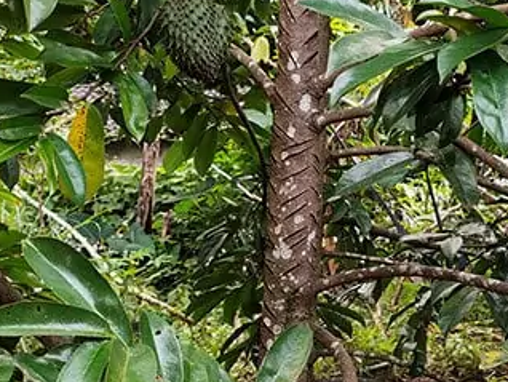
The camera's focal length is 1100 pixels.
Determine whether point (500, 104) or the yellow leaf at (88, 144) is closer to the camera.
point (500, 104)

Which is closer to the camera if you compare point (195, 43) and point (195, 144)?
point (195, 43)

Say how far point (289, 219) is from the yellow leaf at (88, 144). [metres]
0.3

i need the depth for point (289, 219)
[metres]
1.4

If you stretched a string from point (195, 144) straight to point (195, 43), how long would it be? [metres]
0.4

